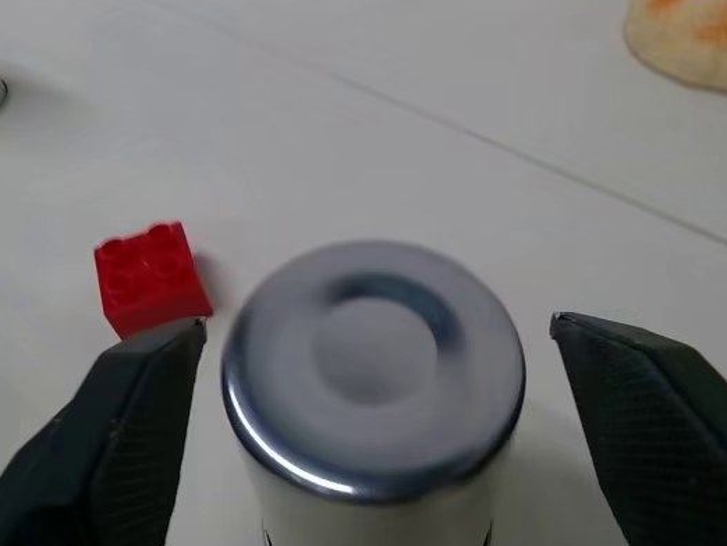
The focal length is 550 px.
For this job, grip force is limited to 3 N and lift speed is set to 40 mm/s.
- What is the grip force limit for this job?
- The grip force limit is 3 N.
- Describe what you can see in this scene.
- A pale cylindrical object with a shiny silver top is in the foreground on a white surface, near dark gripper fingers. A red toy brick with studs is to its left, and a flat, pale, rounded item with orange patches is partly visible at the top right. A small bit of a dark, shiny object shows at the left edge.
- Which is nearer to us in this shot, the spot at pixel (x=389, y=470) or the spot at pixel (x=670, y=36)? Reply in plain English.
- Pretty sure it's the spot at pixel (x=389, y=470).
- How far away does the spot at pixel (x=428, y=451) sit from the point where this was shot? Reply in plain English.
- The spot at pixel (x=428, y=451) sits about 79 mm away.
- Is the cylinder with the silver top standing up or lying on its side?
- It is standing up.
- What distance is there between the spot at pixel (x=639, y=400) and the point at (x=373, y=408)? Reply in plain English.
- Straight line: 37 mm.
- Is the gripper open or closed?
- The gripper is open.
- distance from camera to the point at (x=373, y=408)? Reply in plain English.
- Estimated at 82 mm.
